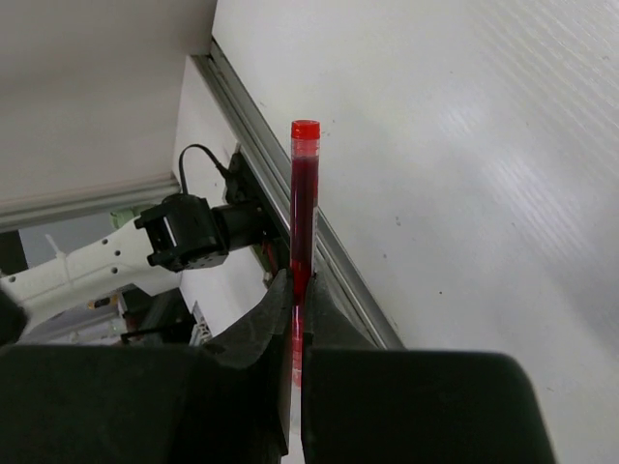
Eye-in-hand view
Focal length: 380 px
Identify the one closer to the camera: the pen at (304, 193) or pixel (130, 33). pen at (304, 193)
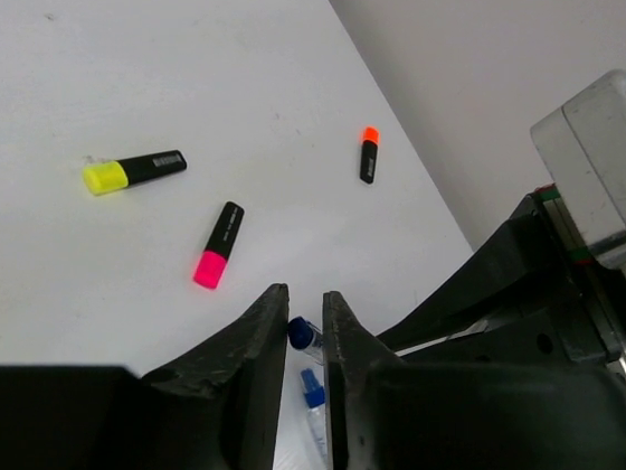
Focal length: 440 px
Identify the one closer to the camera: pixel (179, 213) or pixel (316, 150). pixel (179, 213)
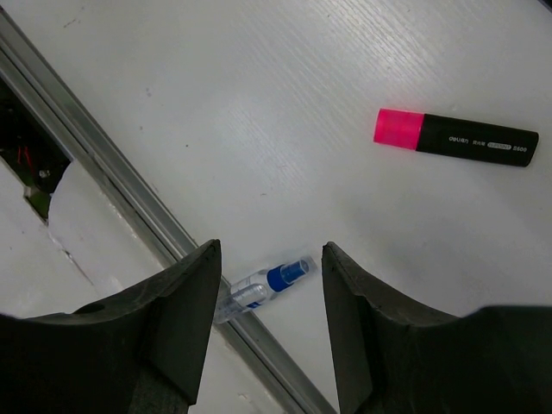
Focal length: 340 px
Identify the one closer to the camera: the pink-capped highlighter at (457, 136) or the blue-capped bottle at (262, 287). pink-capped highlighter
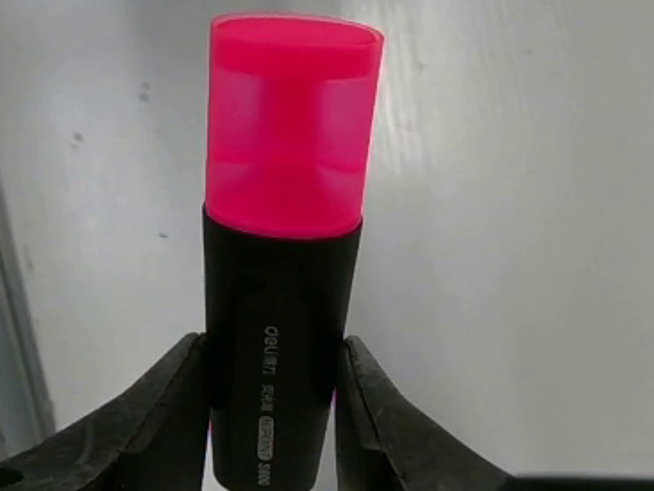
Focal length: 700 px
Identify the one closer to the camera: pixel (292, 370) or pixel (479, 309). pixel (292, 370)
